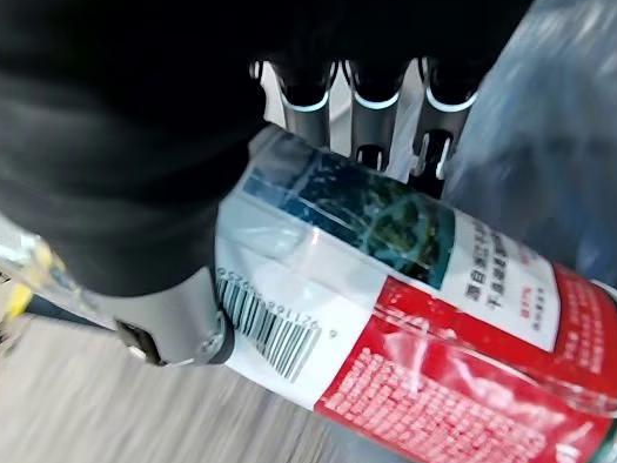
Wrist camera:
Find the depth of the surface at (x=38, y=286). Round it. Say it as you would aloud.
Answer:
Ten centimetres
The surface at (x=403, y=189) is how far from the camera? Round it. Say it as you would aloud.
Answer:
Ten centimetres
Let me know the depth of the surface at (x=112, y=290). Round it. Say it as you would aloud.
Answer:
Seven centimetres
